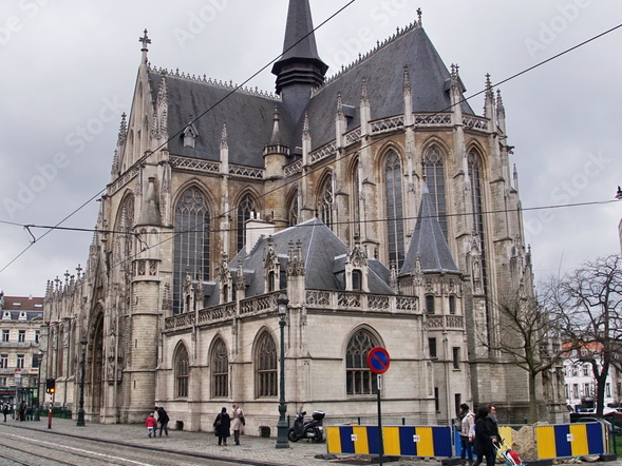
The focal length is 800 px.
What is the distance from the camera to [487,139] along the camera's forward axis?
147 ft

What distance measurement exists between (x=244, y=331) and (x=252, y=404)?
9.77 ft

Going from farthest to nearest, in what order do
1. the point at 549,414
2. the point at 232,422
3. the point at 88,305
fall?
the point at 88,305 > the point at 549,414 > the point at 232,422

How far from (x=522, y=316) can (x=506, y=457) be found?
88.8ft

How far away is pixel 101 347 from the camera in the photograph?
5249cm

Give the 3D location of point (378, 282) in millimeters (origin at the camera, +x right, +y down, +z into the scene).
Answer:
(2898, 2096, 34373)

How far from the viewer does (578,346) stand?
3326 cm

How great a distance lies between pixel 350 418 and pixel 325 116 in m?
26.5

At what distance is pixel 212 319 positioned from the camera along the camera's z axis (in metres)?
35.7

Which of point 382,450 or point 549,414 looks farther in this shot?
point 549,414

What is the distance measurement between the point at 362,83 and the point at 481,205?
9.79m

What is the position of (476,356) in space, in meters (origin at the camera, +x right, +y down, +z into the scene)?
(8.06, 6.02, 39.18)

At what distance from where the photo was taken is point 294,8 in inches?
2449

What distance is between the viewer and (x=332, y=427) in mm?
21462

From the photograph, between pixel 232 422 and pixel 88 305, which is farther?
pixel 88 305

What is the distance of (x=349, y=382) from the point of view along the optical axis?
1239 inches

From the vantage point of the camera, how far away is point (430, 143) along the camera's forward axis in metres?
43.9

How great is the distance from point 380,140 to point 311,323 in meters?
16.8

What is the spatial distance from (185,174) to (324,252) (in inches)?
752

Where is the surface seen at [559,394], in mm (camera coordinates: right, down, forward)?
(13015, 8482, 42448)

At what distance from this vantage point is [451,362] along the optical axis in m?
35.6

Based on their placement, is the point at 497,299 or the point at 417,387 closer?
the point at 417,387

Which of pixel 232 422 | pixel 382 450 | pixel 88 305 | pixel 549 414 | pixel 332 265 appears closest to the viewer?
pixel 382 450
